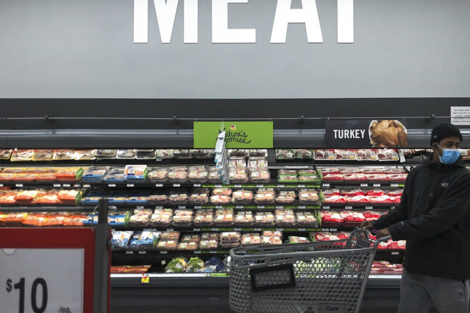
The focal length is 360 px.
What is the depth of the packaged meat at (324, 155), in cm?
440.6
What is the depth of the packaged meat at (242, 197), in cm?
406.2
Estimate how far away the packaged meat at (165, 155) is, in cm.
430.1
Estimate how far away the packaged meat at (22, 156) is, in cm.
434.4
